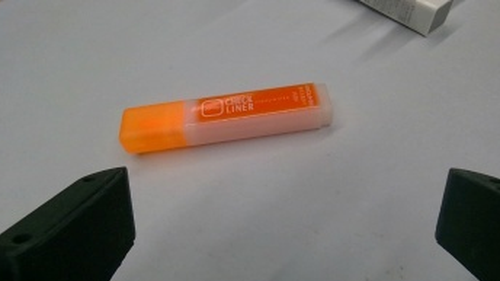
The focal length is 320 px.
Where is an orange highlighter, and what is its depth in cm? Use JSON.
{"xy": [249, 114], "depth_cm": 17.0}
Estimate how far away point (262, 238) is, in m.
0.15
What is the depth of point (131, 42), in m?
0.25
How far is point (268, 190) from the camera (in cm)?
16.4
